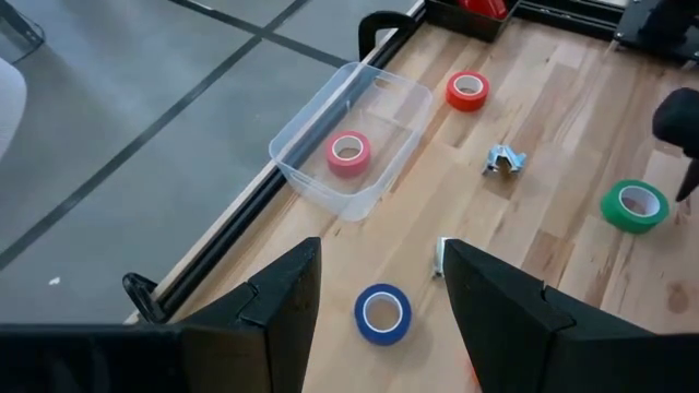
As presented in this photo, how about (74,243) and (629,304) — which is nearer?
(629,304)

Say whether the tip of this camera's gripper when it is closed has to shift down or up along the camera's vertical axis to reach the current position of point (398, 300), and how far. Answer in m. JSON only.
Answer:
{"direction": "down", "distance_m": 0.091}

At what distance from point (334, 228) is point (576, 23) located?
1.828ft

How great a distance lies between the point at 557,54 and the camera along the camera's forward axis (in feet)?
1.939

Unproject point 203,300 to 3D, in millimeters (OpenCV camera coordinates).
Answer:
(-179, 123, 426)

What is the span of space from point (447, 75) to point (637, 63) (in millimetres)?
304

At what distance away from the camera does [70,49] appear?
87.91 inches

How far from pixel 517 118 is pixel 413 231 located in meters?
0.249

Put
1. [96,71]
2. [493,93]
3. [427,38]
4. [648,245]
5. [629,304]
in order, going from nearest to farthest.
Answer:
[629,304] < [648,245] < [493,93] < [427,38] < [96,71]

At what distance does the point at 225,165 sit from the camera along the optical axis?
1626 mm

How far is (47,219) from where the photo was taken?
5.112ft

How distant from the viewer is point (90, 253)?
4.751ft

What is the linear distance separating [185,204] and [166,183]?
6.57 inches

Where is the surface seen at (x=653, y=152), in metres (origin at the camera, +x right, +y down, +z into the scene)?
(0.413, -0.065, 0.478)

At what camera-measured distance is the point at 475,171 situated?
1.598 ft

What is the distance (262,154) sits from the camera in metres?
1.643

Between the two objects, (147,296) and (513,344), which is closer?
(513,344)

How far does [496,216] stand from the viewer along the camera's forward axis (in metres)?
0.451

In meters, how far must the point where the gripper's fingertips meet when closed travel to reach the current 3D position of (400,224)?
0.351

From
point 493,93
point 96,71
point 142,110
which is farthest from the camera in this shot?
point 96,71

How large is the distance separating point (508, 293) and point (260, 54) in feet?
7.318

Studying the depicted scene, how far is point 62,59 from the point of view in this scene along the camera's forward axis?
2.184m

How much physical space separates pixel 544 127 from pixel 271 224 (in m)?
0.417

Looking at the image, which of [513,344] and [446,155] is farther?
[446,155]

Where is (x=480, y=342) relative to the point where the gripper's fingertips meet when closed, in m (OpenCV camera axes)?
(0.020, 0.015, -0.026)

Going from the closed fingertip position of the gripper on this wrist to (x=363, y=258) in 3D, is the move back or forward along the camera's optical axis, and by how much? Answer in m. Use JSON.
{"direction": "forward", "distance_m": 0.328}

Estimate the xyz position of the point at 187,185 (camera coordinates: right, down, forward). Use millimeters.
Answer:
(-742, -65, 1588)
